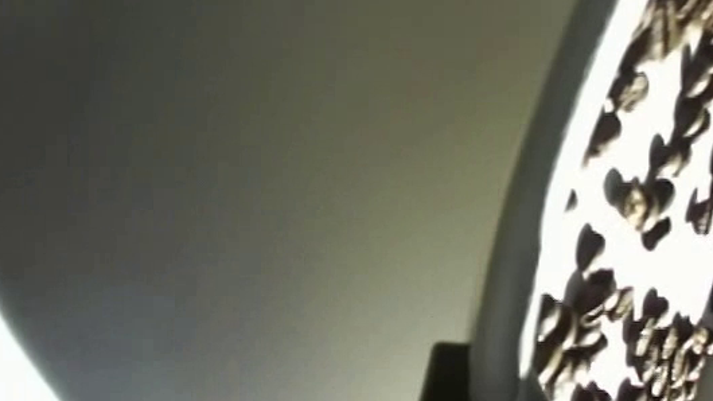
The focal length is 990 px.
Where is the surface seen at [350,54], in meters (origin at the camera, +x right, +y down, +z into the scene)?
(-0.001, -0.026, 0.179)

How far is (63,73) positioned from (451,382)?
72 millimetres

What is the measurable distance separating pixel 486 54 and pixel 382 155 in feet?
0.133

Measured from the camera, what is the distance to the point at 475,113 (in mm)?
218

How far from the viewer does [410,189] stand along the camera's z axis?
20.3cm

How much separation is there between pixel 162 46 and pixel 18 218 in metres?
0.033

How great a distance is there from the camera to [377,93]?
0.188 meters

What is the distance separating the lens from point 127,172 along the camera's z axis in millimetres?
141

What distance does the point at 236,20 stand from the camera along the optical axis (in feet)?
0.505

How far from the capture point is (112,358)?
145 millimetres

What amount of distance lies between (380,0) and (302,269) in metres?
0.051

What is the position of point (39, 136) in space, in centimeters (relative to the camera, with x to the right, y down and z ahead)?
(-4.1, -0.8, 12.8)

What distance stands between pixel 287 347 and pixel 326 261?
0.018 m

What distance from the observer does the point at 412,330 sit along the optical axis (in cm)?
21.4

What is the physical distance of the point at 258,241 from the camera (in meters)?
0.167

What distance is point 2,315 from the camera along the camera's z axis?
127mm

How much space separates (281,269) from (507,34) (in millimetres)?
83

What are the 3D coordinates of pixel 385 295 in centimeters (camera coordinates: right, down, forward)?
(0.6, 2.0, 20.3)
